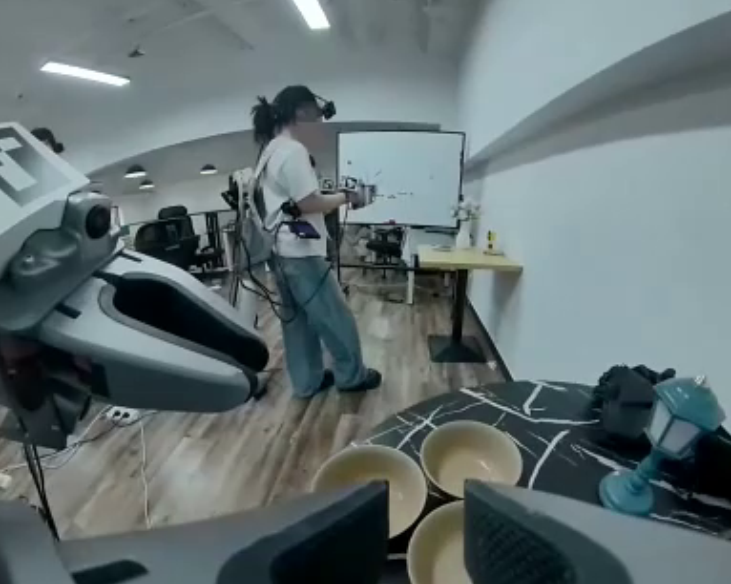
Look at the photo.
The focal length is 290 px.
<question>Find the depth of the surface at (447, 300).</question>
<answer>306.7 centimetres.</answer>
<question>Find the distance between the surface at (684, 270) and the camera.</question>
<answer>43.0 centimetres.</answer>
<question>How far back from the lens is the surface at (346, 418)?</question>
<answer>139.2 centimetres.</answer>
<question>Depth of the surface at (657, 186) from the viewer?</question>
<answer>52.4 centimetres.</answer>
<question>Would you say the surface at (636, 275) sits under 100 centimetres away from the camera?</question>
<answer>Yes.</answer>
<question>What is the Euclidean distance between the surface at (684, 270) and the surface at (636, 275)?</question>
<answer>17.4 centimetres.</answer>
